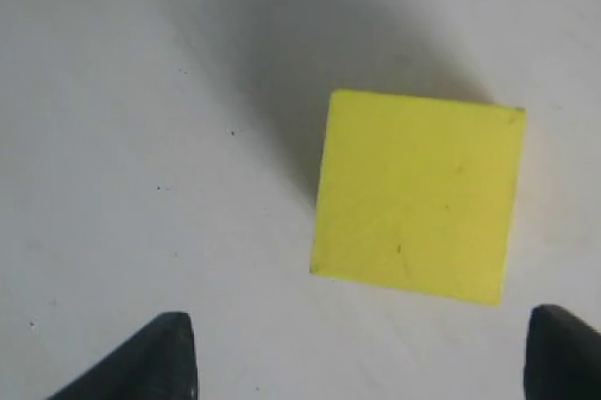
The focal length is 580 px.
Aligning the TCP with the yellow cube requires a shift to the right.
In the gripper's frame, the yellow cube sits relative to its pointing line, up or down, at 1.0cm up.
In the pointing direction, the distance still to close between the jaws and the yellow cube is 6.4cm.
